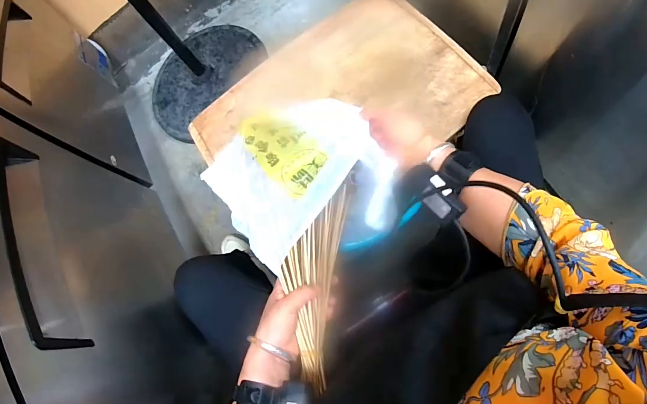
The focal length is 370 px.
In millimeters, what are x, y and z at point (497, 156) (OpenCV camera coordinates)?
(246, -61, 476)

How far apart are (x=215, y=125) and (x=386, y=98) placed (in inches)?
12.62

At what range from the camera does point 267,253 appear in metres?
0.479

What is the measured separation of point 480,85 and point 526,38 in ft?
0.431

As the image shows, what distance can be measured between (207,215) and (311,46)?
632 mm

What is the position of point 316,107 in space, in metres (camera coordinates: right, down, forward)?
(-0.012, -0.142, 0.540)

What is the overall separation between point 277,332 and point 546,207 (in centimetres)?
33.1

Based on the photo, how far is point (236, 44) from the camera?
110.6cm

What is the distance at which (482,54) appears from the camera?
24.95 inches

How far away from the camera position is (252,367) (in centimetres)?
40.4

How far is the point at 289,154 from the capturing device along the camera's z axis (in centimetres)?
48.1

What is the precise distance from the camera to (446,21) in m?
0.701

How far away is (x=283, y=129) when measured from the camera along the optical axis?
494 millimetres

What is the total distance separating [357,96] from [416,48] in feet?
0.469

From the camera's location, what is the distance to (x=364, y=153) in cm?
45.4

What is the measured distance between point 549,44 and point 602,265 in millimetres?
484

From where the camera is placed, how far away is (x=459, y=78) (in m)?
0.579

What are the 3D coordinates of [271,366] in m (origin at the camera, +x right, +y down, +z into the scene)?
(-0.066, 0.199, 0.408)
